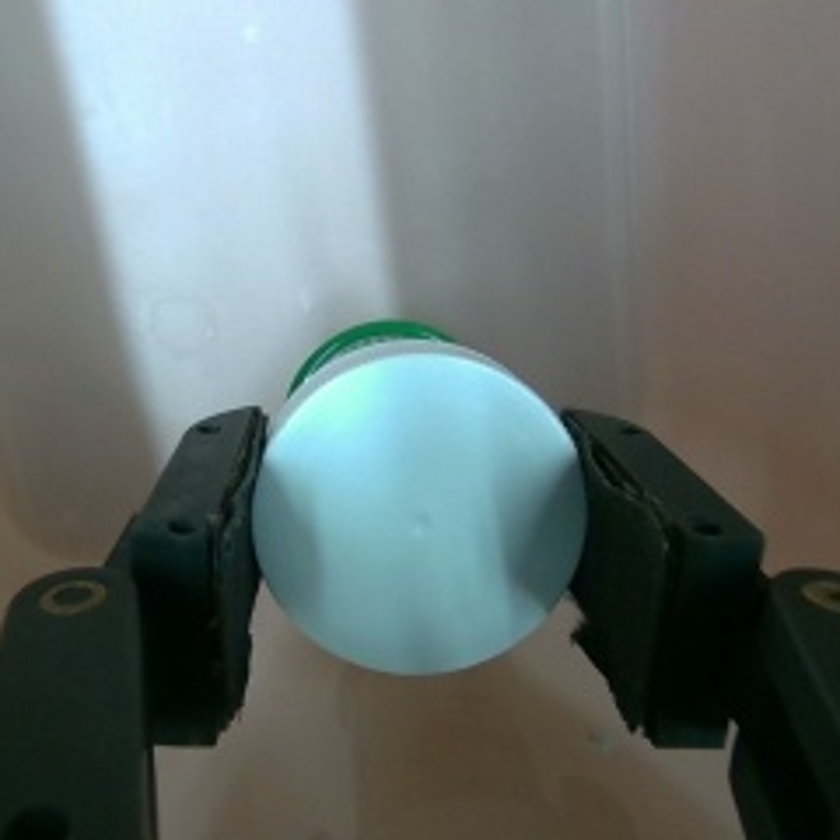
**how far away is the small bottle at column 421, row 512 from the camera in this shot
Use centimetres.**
8.8 centimetres, roughly.

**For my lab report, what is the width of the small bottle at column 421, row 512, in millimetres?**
39 millimetres, roughly.

